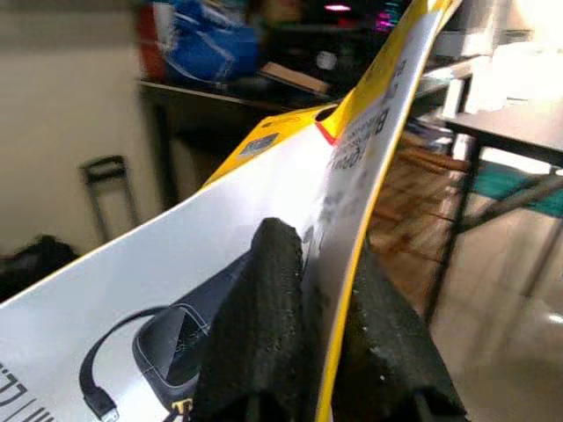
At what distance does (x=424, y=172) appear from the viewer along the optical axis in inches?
38.84

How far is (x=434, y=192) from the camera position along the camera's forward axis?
2.924 feet

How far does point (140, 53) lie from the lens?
115.3 cm

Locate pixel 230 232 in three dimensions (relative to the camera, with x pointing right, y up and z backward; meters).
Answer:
(-0.017, -0.009, -0.121)

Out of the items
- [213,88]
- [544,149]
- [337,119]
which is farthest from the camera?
[213,88]

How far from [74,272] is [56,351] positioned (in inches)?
0.85

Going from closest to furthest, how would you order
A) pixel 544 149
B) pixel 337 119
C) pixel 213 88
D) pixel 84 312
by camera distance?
pixel 84 312, pixel 337 119, pixel 544 149, pixel 213 88

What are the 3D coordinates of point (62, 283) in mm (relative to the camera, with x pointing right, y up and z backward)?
(-58, -21, -95)

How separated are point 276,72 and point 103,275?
0.85m

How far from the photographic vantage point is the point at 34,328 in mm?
92

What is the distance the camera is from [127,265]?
0.10 metres

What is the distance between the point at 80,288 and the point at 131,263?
14 millimetres

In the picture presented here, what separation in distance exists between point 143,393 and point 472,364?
3.375ft

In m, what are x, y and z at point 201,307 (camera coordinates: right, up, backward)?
(-0.026, -0.033, -0.115)

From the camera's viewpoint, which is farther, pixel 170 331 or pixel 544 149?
pixel 544 149

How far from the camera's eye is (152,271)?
108 millimetres

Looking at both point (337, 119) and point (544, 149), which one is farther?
point (544, 149)

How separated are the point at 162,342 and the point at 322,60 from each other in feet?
3.24

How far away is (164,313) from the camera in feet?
0.36

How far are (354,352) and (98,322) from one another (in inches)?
2.98

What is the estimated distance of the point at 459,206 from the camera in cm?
72.6

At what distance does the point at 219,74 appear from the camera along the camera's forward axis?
38.30 inches
